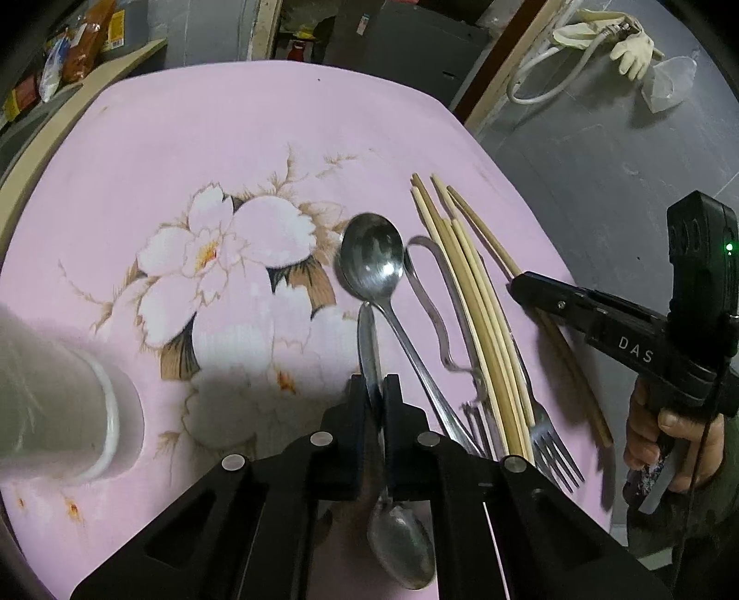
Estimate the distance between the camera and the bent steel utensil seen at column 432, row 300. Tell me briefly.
15.6 cm or so.

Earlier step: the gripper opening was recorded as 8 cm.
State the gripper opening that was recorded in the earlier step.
The recorded gripper opening was 8 cm.

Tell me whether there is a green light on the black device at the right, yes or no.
Yes, a small green light is glowing on it.

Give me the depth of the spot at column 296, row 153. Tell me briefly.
It's roughly 16.9 cm from the lens.

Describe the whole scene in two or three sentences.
Metal spoons, a fork, a wavy bent metal utensil and several wooden chopsticks lie on a pink surface with a floral print. Black gripper jaws reach in from the bottom, and a hand on the right holds another black device. A whitish cylindrical container stands at the left, with a grey floor and some clutter in the background.

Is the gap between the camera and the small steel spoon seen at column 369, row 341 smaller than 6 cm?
No.

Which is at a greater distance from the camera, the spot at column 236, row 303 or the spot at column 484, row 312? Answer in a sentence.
The spot at column 484, row 312 is the more distant one.

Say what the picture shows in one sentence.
A black gripper is positioned over cutlery and chopsticks on a pink, flower-patterned surface, while a hand holds a second device nearby.

